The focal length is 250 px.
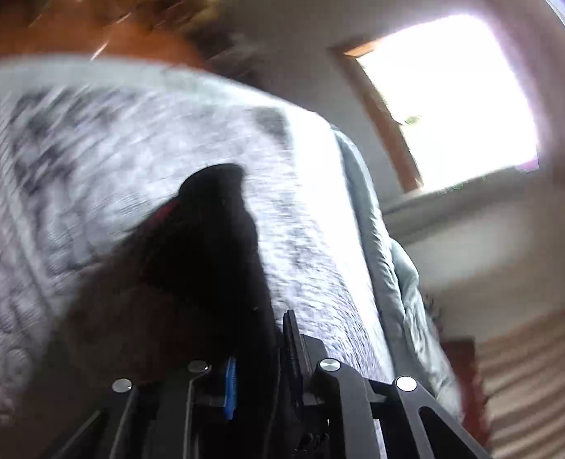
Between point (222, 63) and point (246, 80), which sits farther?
point (246, 80)

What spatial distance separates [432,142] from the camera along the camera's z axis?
1767mm

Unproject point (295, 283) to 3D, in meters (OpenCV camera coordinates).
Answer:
(0.022, 0.086, 0.393)

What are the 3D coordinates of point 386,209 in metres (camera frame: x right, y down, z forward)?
(0.827, -0.172, 1.873)

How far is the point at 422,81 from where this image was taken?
1.622 metres

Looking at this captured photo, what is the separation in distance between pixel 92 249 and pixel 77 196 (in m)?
0.041

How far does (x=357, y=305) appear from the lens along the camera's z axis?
77.6cm

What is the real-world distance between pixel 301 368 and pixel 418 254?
7.116ft

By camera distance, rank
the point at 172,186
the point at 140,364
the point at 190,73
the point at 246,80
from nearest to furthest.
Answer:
the point at 140,364, the point at 172,186, the point at 190,73, the point at 246,80

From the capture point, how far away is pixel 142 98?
0.224 metres

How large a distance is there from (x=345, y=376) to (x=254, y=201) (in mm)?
334

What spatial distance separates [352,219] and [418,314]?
24.47 inches

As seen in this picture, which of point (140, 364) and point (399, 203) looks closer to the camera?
point (140, 364)

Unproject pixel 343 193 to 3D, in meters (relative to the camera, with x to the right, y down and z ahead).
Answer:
(0.298, -0.177, 1.199)

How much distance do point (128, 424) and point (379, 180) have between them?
2.086m

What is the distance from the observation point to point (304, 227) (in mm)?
534

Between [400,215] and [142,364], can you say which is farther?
[400,215]

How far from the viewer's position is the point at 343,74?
5.607 ft

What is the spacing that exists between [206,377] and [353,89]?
83.94 inches

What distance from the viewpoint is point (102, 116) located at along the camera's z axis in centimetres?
16.4

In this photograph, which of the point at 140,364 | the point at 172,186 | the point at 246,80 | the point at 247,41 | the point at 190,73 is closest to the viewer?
the point at 140,364

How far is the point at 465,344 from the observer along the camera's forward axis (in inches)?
62.35

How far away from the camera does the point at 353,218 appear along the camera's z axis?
121.7cm
